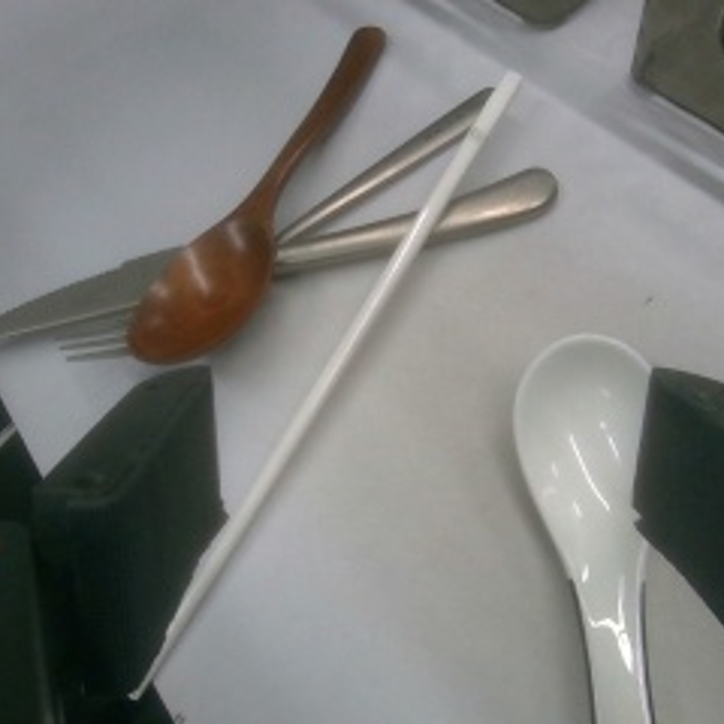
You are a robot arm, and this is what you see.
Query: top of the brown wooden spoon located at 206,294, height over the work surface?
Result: The top of the brown wooden spoon located at 206,294 is 2.8 centimetres above the work surface.
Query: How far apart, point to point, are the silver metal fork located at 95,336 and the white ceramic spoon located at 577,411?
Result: The direct distance between the silver metal fork located at 95,336 and the white ceramic spoon located at 577,411 works out to 17.6 centimetres.
